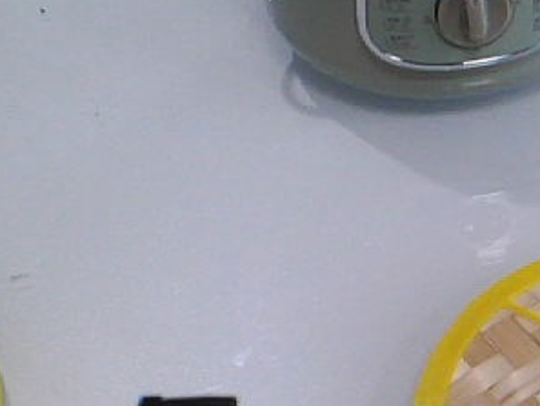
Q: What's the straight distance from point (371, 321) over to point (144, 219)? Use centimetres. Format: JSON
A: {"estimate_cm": 15.7}
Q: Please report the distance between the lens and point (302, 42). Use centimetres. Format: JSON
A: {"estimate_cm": 55.2}
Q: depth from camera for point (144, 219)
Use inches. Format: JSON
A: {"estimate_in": 21.1}
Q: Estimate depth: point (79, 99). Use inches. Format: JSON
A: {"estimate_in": 24.6}
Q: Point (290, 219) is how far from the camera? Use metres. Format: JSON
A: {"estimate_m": 0.512}
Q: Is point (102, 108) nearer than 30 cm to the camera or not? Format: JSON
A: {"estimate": false}
